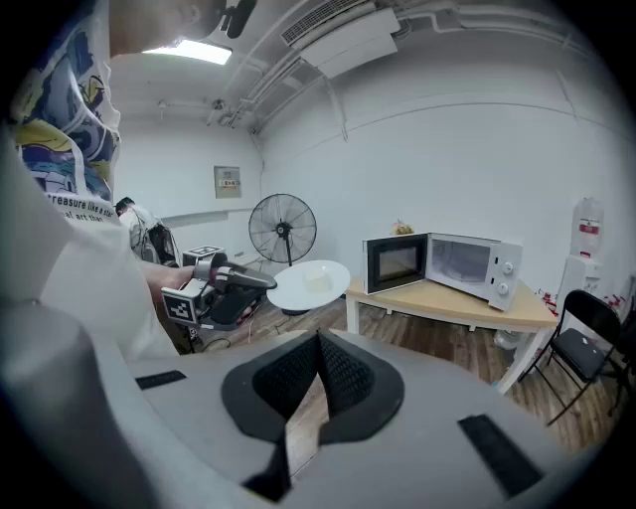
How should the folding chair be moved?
Grip its frame and lift it steadily.

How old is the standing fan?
Can't tell from the photo.

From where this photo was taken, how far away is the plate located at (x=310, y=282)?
24.4 cm

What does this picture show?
A wide-angle view past a black gripper shows a white-walled room with an open microwave on a wooden-topped table, a person holding a device beside a white plate, a fan and a black chair.

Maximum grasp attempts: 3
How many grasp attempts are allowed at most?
At most 3 grasp attempts are allowed.

